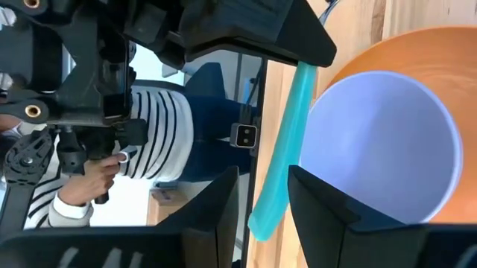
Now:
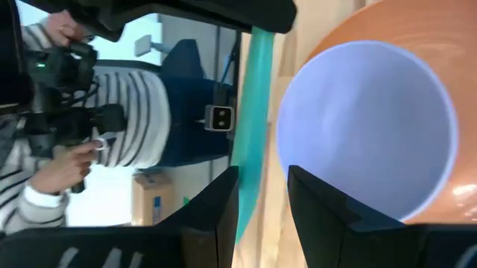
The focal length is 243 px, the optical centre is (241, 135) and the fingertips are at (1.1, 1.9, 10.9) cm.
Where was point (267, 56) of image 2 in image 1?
[309, 85]
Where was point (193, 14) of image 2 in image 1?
[253, 51]
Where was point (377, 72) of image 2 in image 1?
[392, 98]
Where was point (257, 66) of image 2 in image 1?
[299, 92]
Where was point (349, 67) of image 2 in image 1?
[367, 93]
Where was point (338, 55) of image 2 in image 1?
[357, 83]
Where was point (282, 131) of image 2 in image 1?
[304, 146]
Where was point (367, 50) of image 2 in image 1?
[382, 80]
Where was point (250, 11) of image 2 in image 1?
[297, 49]
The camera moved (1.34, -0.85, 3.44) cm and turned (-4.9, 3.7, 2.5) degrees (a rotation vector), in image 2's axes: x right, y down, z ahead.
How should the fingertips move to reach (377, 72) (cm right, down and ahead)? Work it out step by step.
In image 1: (392, 98)
Lens distortion: small
Without the rotation = (392, 98) rotated by (4.9, -3.7, -2.5) degrees = (371, 72)
Disparity in x = 371 - 377 = -6 px, too small to triangulate
Depth ≈ 20.5 cm
Right of the camera = (x - centre x) * depth / focal length = (377 - 241) * 20.5 / 243 = 11.5 cm
Down from the camera = (y - centre y) * depth / focal length = (72 - 135) * 20.5 / 243 = -5.3 cm
From the fingertips = (right, down, depth) - fingertips = (11.5, -5.3, 20.5) - (1.1, 1.9, 10.9) = (10.4, -7.2, 9.6) cm
Between the fingers? no
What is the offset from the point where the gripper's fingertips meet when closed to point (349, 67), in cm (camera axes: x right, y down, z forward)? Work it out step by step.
In image 1: (367, 93)
Lens distortion: small
Without the rotation = (367, 93) rotated by (4.9, -3.7, -2.5) degrees = (348, 68)
Disparity in x = 348 - 349 = -1 px, too small to triangulate
Depth ≈ 21.4 cm
Right of the camera = (x - centre x) * depth / focal length = (349 - 241) * 21.4 / 243 = 9.5 cm
Down from the camera = (y - centre y) * depth / focal length = (67 - 135) * 21.4 / 243 = -6.0 cm
From the fingertips = (right, down, depth) - fingertips = (9.5, -6.0, 21.4) - (1.1, 1.9, 10.9) = (8.4, -7.9, 10.5) cm
Between the fingers? no
